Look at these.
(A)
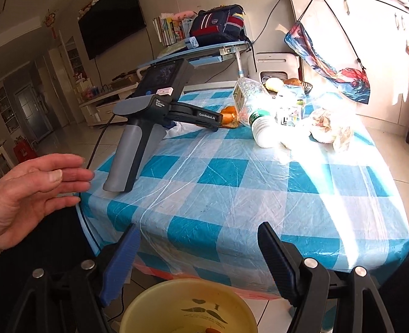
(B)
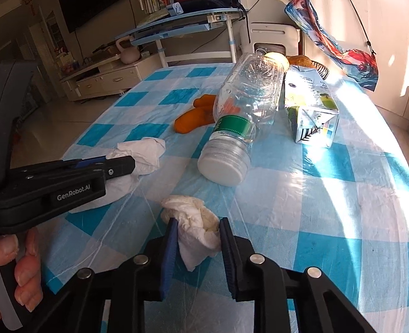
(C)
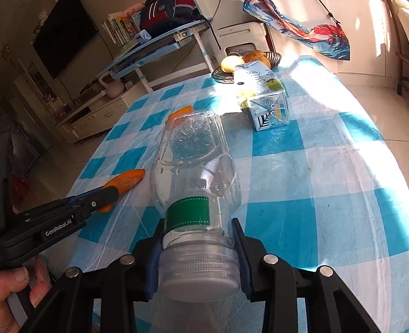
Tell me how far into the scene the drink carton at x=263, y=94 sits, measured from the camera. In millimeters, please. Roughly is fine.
179
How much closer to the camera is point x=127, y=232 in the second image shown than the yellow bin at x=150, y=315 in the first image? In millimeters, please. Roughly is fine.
132
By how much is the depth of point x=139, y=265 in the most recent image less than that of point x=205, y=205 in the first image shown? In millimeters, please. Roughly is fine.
127
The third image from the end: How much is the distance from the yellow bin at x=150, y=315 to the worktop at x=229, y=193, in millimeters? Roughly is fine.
300
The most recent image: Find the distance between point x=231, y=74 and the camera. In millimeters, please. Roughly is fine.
359
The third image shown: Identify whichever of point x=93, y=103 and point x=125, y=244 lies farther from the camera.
point x=93, y=103
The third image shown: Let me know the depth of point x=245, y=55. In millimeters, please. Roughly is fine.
347
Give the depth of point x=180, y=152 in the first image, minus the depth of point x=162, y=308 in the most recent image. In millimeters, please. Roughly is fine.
198
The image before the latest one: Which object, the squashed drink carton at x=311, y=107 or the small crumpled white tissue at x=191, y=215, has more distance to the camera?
squashed drink carton
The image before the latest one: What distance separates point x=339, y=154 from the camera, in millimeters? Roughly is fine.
155
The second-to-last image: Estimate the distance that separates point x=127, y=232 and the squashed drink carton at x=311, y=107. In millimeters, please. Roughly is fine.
194
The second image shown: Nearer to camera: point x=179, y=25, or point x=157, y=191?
point x=157, y=191
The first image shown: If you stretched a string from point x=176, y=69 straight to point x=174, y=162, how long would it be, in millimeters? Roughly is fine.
139
